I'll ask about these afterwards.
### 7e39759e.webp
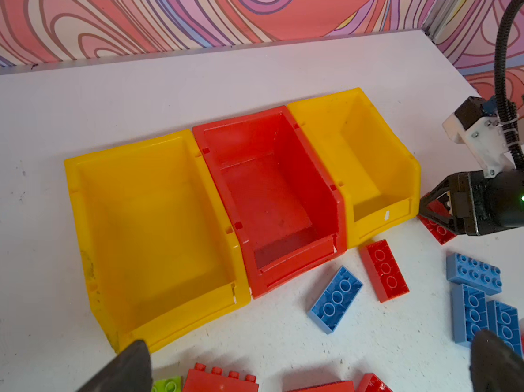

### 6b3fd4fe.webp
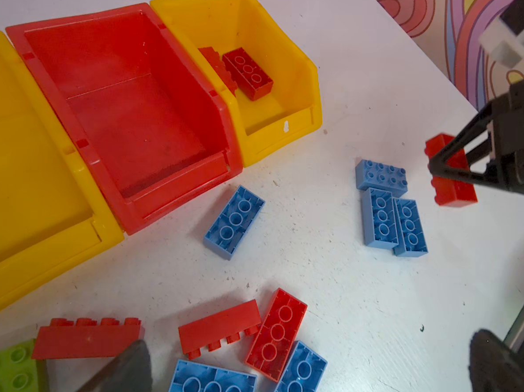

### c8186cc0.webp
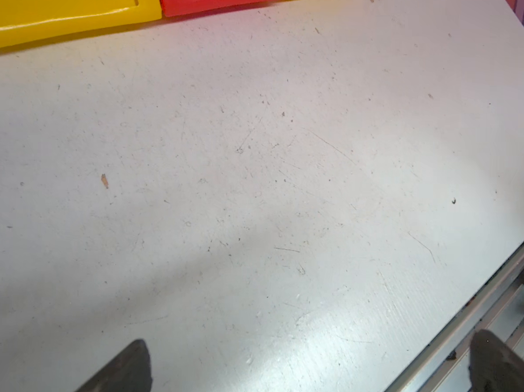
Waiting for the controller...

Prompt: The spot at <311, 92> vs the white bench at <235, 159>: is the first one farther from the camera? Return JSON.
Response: {"result": true}

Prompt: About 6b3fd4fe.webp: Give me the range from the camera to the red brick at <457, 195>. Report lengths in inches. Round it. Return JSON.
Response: {"result_in": 10}

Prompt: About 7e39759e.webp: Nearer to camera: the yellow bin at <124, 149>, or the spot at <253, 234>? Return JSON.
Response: {"result": "yellow bin at <124, 149>"}

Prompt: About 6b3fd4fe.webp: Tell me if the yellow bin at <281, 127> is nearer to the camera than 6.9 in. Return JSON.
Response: {"result": false}

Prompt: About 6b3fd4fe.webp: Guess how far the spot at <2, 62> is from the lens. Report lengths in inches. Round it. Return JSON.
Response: {"result_in": 11}

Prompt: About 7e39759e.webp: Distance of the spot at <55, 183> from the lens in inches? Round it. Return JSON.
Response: {"result_in": 15}

